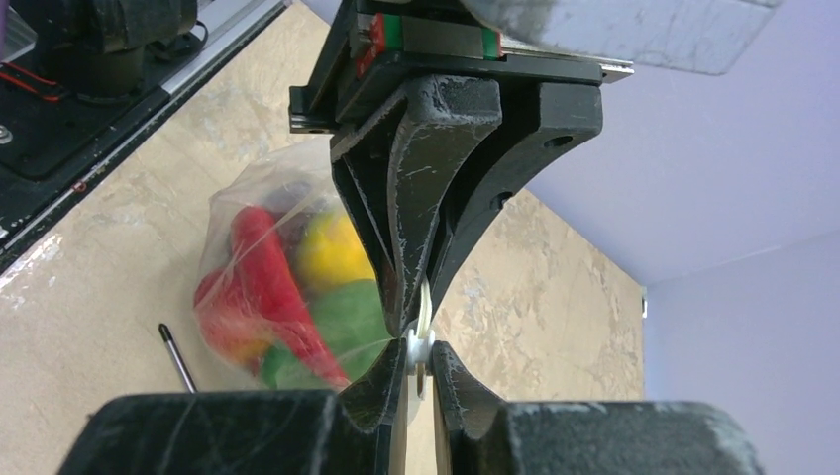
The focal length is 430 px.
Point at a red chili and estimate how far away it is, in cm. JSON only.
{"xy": [272, 294], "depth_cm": 24.8}
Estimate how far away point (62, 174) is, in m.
0.314
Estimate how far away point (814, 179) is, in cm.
54.3
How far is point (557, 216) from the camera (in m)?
0.688
